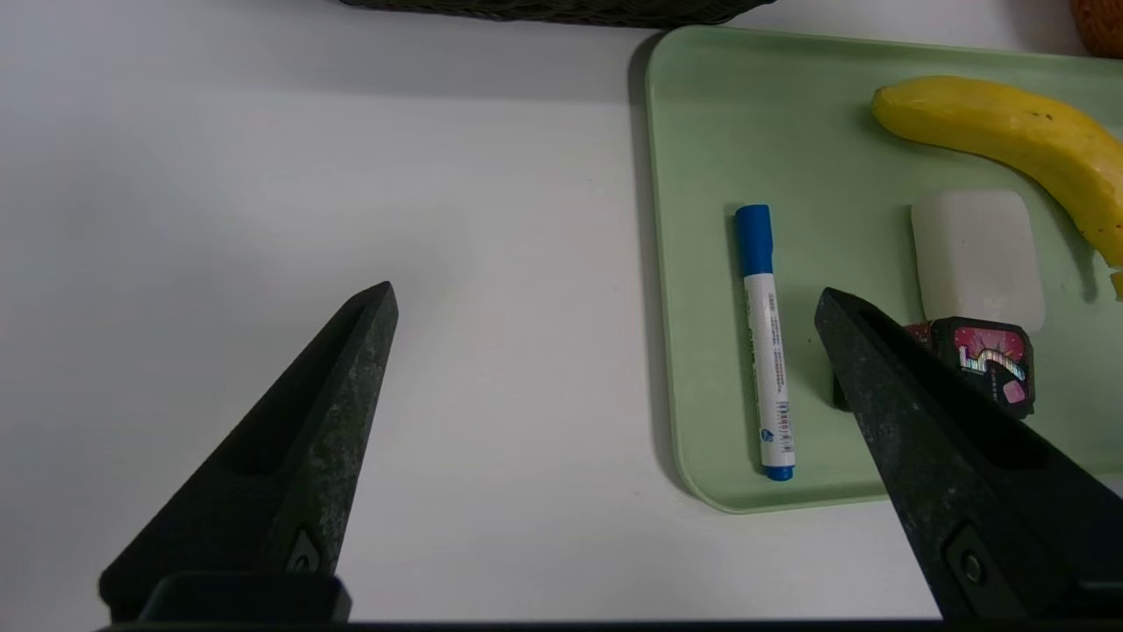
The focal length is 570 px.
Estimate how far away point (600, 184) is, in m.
0.308
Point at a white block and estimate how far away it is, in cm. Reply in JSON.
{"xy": [974, 254], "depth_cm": 31.0}
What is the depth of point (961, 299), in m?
0.304
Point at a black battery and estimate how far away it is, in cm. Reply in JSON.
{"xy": [988, 359], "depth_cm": 23.8}
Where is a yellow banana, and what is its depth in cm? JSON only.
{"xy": [1008, 140], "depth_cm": 32.8}
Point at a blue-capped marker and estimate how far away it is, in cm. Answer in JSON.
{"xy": [764, 343], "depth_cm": 29.4}
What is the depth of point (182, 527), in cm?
6.5
